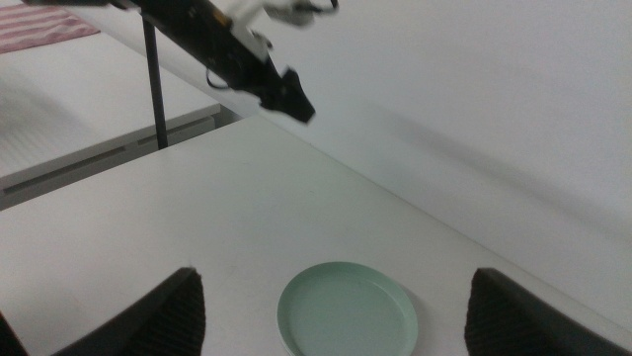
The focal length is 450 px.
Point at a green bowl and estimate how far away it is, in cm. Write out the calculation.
Location: (349, 309)
Opposite edges: (277, 309), (414, 309)
Apparent size = 414 - 277 = 137 px
Physical size: about 18.2 cm
Depth = focal length * physical size / apparent size = 450 * 18.2 / 137 = 59.8 cm
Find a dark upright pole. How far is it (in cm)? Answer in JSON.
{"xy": [153, 84], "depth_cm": 82.8}
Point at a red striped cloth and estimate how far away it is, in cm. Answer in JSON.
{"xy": [44, 28], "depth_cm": 133.8}
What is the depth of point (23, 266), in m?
0.635
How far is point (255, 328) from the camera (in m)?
0.576
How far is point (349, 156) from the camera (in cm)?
87.5
